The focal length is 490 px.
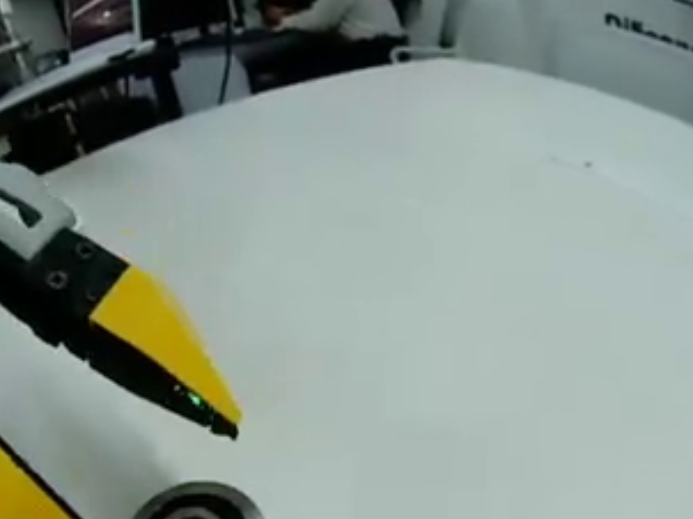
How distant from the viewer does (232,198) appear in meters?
0.354

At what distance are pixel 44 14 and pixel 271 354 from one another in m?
5.745

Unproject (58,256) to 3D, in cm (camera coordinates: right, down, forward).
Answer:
(-7.3, -0.4, 10.9)

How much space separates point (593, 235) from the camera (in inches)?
11.98

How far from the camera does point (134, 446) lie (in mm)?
158

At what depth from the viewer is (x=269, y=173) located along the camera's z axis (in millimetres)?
399

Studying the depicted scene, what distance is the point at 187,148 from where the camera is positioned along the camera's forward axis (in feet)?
1.613

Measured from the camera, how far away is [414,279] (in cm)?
25.2

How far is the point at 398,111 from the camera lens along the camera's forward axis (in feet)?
1.876

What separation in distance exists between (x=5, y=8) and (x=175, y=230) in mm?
5533

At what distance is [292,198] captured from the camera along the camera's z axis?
348 millimetres

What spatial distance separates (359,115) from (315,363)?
16.39 inches

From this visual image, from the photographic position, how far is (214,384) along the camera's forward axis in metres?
0.115

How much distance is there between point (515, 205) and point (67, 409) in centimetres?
30.9

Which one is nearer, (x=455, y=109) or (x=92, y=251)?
(x=92, y=251)

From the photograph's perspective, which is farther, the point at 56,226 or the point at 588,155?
the point at 588,155

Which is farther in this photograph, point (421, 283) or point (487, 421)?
point (421, 283)

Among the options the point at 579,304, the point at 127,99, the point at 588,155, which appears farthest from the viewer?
the point at 127,99

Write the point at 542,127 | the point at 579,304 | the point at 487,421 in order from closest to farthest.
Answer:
1. the point at 487,421
2. the point at 579,304
3. the point at 542,127

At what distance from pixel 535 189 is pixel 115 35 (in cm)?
59.4

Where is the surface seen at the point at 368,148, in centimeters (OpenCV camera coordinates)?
(2.4, -10.3, 44.5)

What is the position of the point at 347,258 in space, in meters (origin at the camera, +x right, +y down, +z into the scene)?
(0.001, -0.001, 0.271)

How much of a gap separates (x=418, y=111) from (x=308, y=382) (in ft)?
1.520
